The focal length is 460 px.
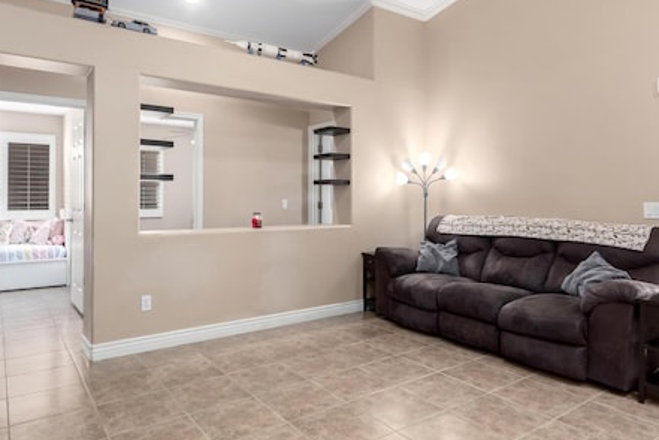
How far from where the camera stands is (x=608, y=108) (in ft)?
13.0

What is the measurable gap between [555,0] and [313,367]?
3964 mm

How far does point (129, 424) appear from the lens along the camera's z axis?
265cm

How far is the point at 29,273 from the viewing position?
6.31 m

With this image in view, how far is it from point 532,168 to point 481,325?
5.72ft

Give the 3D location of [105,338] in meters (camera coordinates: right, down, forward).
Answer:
(-1.76, 0.93, 3.66)

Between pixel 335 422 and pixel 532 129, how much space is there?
3.39 meters

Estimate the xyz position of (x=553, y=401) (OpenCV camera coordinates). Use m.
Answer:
(1.40, 1.13, 2.97)

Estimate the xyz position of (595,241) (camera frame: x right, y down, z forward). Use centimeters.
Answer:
(218, 17, 382)

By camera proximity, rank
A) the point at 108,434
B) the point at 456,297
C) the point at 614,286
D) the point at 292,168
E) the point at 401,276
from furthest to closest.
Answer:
the point at 292,168 → the point at 401,276 → the point at 456,297 → the point at 614,286 → the point at 108,434

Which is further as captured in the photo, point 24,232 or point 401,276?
point 24,232

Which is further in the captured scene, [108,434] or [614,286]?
[614,286]

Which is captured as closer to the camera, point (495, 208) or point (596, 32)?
point (596, 32)

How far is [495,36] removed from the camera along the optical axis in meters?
4.78

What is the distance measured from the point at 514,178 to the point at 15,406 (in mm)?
4523

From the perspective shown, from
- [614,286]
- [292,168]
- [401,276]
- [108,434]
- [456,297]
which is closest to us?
[108,434]

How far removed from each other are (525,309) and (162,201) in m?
5.46

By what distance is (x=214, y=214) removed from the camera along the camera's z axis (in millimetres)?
5739

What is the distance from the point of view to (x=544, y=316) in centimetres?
335

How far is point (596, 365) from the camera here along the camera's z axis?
313 centimetres

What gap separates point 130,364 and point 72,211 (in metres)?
2.60

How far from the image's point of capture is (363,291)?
522cm

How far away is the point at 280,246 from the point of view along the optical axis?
15.1 ft
